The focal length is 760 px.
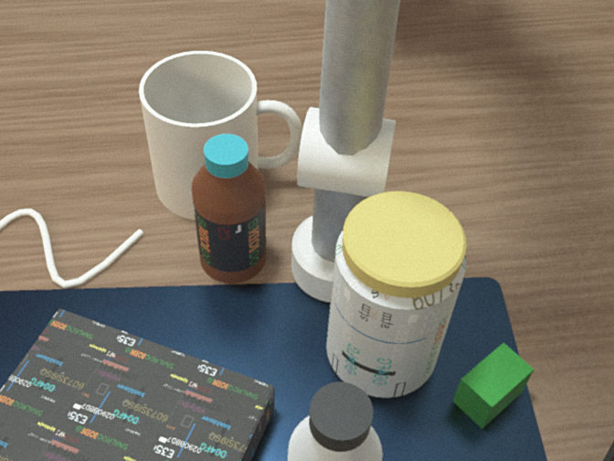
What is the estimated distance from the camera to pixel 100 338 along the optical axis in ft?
1.723

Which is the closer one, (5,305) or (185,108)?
(5,305)

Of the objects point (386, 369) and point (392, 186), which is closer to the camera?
point (386, 369)

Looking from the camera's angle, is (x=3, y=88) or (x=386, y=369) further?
(x=3, y=88)

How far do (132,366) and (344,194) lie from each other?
0.182 meters

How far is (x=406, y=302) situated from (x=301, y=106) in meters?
0.333

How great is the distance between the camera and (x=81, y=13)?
815 millimetres

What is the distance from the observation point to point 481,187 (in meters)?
0.671

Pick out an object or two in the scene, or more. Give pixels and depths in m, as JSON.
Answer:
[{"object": "mug", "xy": [203, 101], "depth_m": 0.648}, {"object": "jar", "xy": [394, 291], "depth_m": 0.440}, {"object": "block", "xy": [492, 385], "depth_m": 0.510}]

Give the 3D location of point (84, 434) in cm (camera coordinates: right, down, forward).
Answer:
(-13.9, 12.8, 48.1)

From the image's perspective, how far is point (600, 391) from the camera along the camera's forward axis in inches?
21.50

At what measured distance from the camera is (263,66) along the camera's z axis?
2.523ft

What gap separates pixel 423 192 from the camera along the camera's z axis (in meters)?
0.665

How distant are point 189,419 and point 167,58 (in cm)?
28.2

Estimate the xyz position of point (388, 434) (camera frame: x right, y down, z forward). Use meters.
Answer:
(0.056, 0.139, 0.520)

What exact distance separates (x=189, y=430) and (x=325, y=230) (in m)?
0.165

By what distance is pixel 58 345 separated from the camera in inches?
20.51

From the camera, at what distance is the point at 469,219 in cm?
64.8
